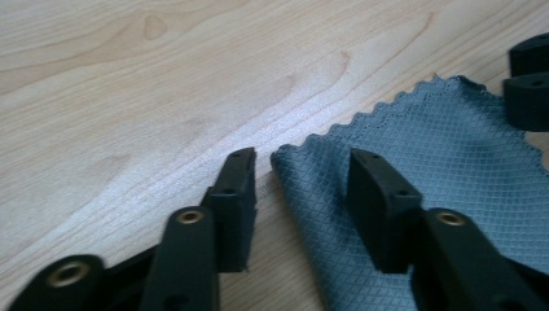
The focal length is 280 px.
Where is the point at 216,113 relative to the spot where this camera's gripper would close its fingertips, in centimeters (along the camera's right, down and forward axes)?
(-3.6, -2.7, 1.3)

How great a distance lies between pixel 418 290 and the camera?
0.220ft

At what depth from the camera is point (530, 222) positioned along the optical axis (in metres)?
0.122

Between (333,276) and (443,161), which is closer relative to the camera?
(333,276)

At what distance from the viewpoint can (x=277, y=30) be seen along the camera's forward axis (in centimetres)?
14.7

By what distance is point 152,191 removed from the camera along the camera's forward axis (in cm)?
11.2

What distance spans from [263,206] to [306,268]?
0.029 meters

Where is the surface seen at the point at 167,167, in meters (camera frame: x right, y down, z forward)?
(-0.044, 0.005, 0.116)

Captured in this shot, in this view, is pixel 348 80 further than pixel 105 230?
Yes

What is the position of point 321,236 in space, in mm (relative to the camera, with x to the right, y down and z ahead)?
(15, 26, 90)

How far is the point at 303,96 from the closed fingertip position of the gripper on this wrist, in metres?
0.042

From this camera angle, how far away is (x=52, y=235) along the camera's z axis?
10.2 centimetres

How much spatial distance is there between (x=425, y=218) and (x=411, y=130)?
7.8 cm

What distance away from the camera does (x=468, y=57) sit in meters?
0.155

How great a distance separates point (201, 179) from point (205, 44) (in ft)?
0.227

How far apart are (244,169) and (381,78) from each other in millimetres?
97

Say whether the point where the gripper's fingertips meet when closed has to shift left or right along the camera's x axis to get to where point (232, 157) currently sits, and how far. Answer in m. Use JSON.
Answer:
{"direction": "left", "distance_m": 0.023}

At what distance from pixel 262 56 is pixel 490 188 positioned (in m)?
0.124

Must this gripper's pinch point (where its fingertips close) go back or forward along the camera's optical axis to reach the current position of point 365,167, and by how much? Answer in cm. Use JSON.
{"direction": "back", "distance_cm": 3.1}

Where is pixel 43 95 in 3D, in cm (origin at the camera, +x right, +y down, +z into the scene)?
(-10.0, -2.6, 12.1)

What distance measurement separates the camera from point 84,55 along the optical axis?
0.130 m

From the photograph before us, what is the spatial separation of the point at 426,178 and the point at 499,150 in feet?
0.174

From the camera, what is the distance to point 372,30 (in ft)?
0.505

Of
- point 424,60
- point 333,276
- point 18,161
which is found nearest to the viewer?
point 333,276

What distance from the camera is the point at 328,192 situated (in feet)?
0.315

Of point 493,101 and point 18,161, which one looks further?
point 493,101

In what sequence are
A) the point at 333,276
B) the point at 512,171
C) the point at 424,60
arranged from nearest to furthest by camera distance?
the point at 333,276 → the point at 512,171 → the point at 424,60
